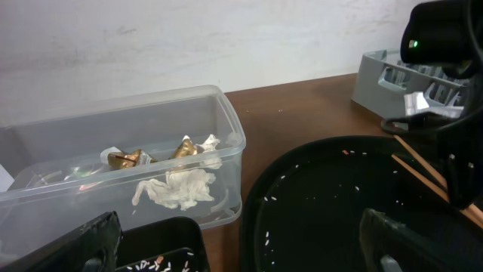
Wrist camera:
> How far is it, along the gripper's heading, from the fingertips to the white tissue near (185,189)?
approximately 14.7 cm
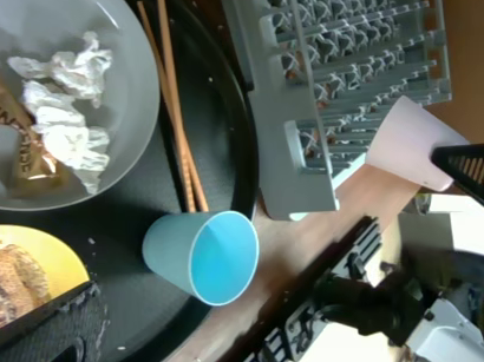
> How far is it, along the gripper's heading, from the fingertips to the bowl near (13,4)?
approximately 21.7 cm
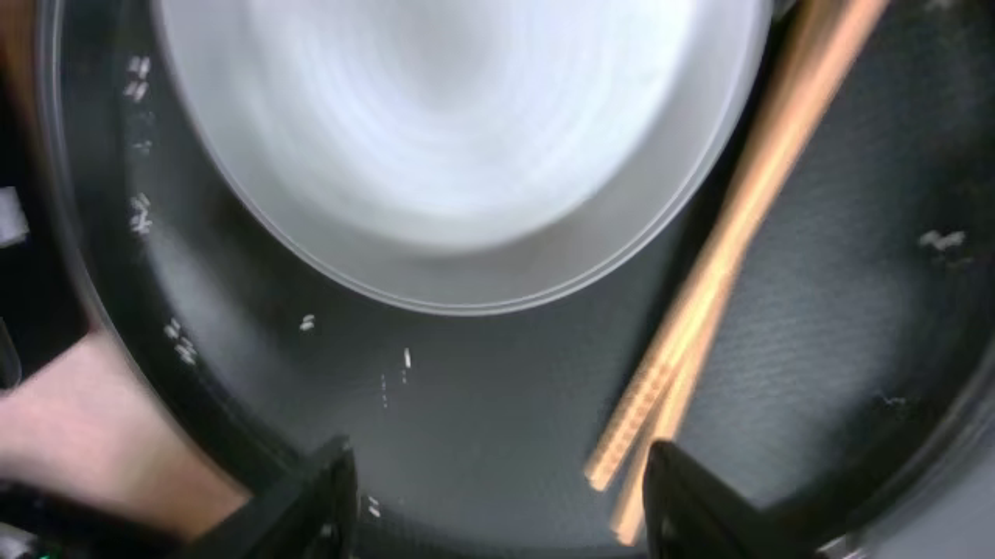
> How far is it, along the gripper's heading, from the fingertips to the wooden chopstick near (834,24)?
approximately 8.3 cm
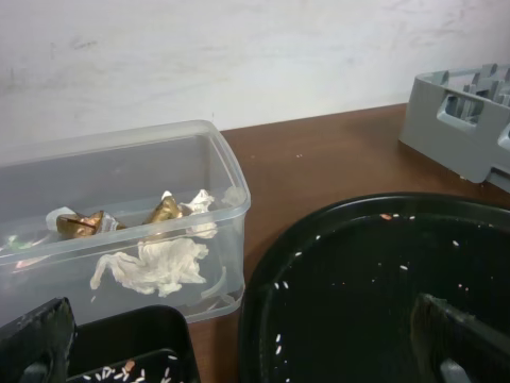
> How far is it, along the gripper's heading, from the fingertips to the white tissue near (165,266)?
approximately 14.7 cm
